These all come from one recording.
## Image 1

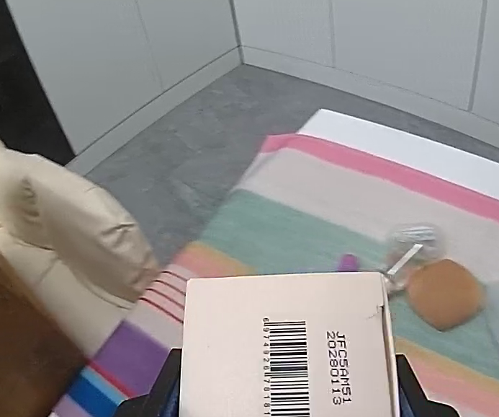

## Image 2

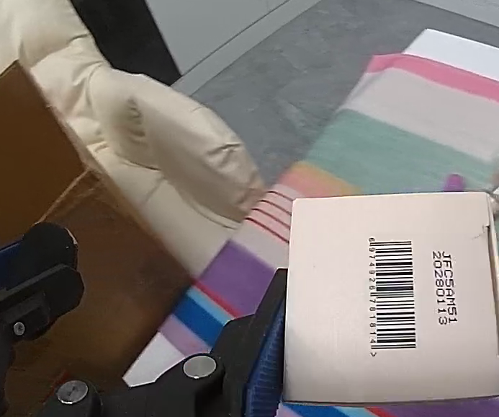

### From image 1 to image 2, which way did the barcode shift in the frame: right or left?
right

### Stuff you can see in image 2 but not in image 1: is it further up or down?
down

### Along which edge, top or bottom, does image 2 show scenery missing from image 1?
bottom

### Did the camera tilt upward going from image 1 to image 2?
no

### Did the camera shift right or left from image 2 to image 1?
right

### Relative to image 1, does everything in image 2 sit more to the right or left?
right

